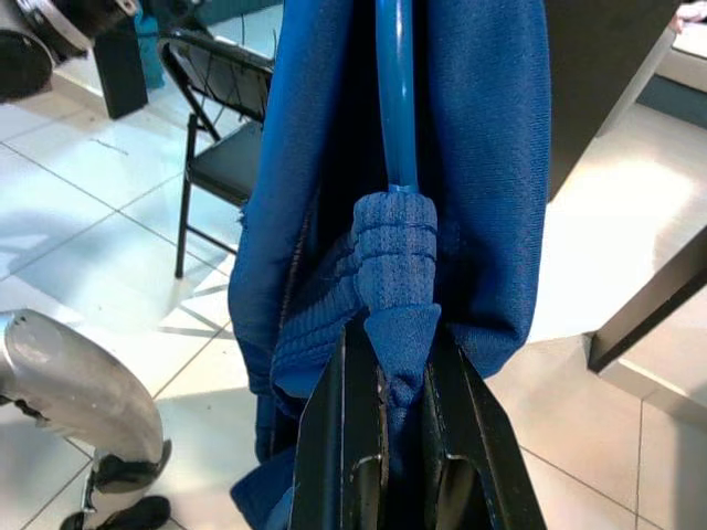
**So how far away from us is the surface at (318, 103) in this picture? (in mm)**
I'd say 113 millimeters.

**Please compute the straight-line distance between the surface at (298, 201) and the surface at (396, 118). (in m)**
Close to 0.05 meters.

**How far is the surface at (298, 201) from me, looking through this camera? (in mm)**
It's 131 millimeters away.

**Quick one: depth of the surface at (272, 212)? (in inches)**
5 inches or so.

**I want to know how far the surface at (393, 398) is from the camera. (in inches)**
Estimated at 3 inches.

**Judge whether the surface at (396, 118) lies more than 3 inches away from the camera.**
Yes.

